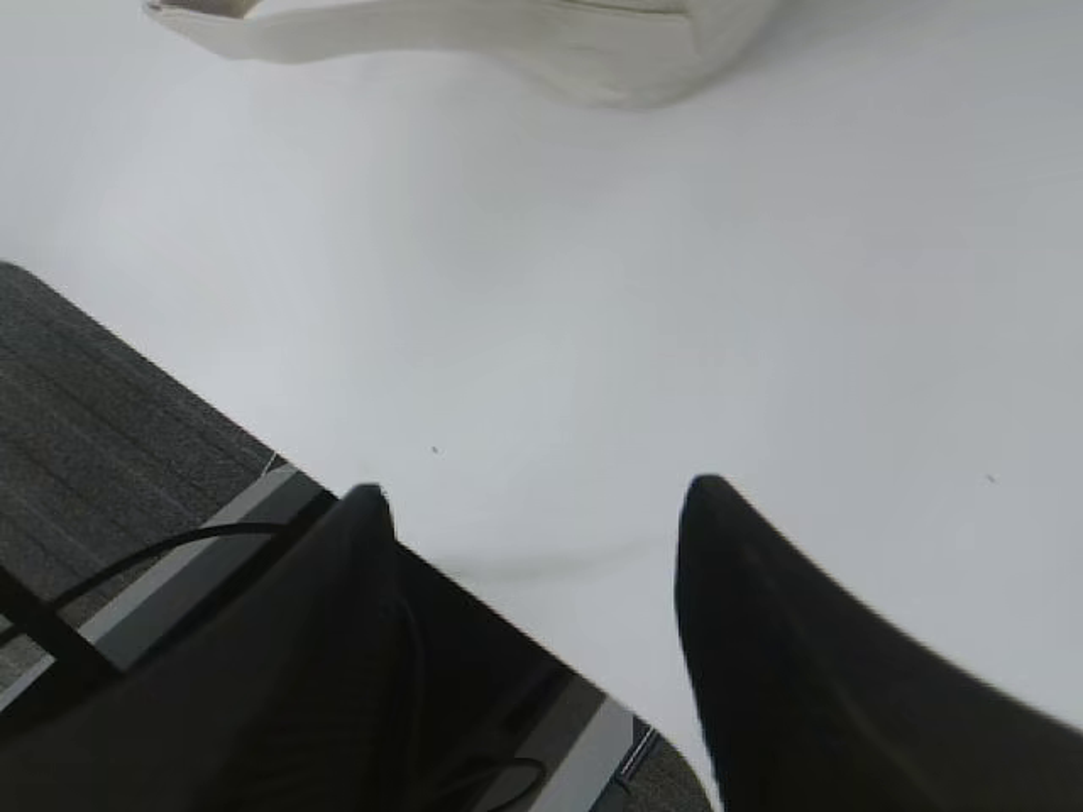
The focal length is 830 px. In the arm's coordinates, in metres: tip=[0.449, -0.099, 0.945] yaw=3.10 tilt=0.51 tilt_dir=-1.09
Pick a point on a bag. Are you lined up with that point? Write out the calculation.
Bag: pixel (611, 51)
Going straight down, the gripper lands at: (658, 452)
Error right in the picture: about -0.009 m
Error up in the picture: about 0.122 m
Picture right, in the arm's axes = (cos(yaw), sin(yaw)) = (cos(3.10), sin(3.10)) = (-0.999, 0.042)
Picture up, in the arm's axes = (-sin(yaw), cos(yaw)) = (-0.042, -0.999)
Move = error right * picture right + error up * picture up = -0.009 * (-0.999, 0.042) + 0.122 * (-0.042, -0.999) = (0.004, -0.122) m
Goal = tip + move = (0.449, -0.099) + (0.004, -0.122) = (0.453, -0.221) m
Length of the move = sqrt(0.004^2 + (-0.122)^2) = 0.122 m
Lined up (within 0.02 m)? 0.122 >= 0.02, so no
